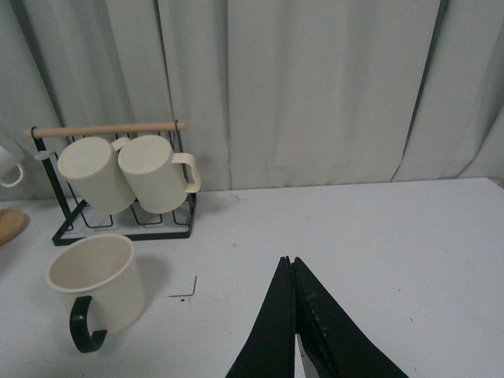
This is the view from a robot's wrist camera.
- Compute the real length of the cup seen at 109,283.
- I'd say 11.8 cm.
